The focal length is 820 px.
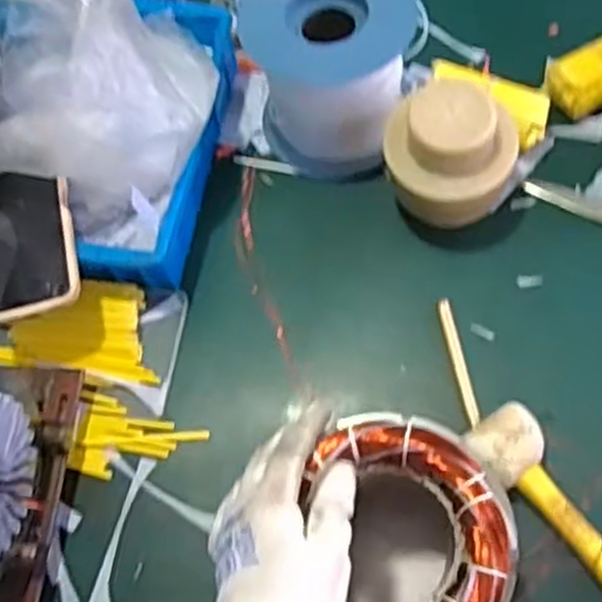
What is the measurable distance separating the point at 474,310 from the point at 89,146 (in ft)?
1.167

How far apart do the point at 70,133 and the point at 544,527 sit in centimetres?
48.1

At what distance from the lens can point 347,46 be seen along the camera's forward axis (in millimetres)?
708

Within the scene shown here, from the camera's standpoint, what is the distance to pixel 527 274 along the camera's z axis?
2.381ft

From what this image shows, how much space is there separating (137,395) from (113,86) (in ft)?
0.863

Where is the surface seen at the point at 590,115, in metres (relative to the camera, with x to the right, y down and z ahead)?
(0.280, -0.180, 0.770)

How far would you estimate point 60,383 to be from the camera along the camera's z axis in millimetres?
704

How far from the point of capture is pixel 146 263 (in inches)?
27.72

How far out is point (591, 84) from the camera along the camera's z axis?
748mm

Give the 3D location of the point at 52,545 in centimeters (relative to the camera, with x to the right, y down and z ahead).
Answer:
(-20.2, 19.8, 68.4)

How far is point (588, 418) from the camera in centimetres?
67.9

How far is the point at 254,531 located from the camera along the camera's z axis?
0.451m

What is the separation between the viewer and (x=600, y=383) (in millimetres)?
686

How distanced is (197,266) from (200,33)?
0.768 feet

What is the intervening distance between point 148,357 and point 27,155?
202mm

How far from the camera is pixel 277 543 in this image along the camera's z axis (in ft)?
1.472

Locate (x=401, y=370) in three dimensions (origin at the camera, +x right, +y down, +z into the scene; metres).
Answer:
(0.088, 0.060, 0.708)

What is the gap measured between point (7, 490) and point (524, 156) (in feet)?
1.740
